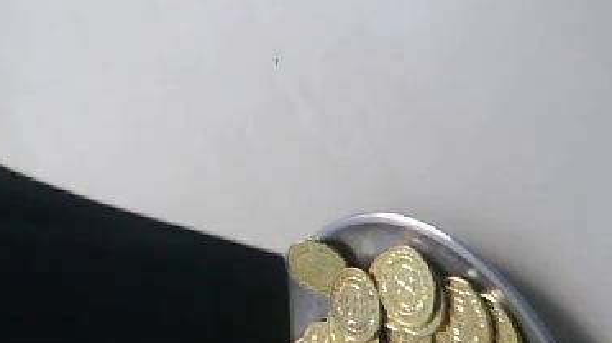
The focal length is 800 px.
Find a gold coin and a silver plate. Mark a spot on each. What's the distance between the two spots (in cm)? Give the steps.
Gold coin: at (314, 261), depth ~ 39.4 cm
Silver plate: at (365, 233), depth ~ 36.7 cm
Difference across the image ~ 2.5 cm
Depth difference = 39.4 - 36.7 = 2.7 cm
Total distance = sqrt(difference across the image**2 + depth difference**2) = sqrt(2.5**2 + 2.7**2) = 3.7 cm
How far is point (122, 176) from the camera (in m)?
0.624
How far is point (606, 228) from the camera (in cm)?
27.1
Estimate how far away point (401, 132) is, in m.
0.353
